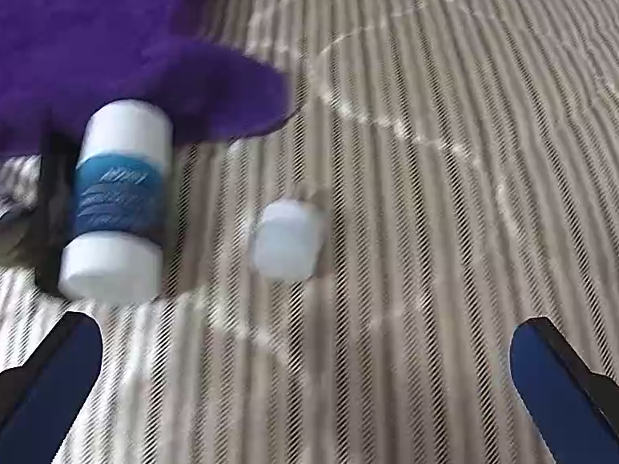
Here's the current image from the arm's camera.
Operator: Quick one: in the image, is the small white cap seen at (284, 249) right of the purple towel seen at (39, 29) or left of it?
Robot: right
Operator: For the small white cap seen at (284, 249), the stationary target, which direction must the blue label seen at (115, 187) be moved horizontally in the image?
Robot: right
Operator: camera-relative depth of the purple towel seen at (39, 29) versus the small white cap seen at (284, 249): farther or closer?
Robot: farther
Operator: With fingers that open to 10 millimetres, is the small white cap seen at (284, 249) narrow enough for the gripper to close around it?
Robot: no
Operator: Depth check: is the purple towel seen at (39, 29) closer to or farther from the camera than the blue label is? Answer closer or farther.
Robot: farther
Operator: For moving the small white cap seen at (284, 249) to the purple towel seen at (39, 29), state the direction in the image: up or down.
Robot: up
Operator: If the blue label were slid to the purple towel seen at (39, 29), which way would it move in the image, down or up?
Robot: up
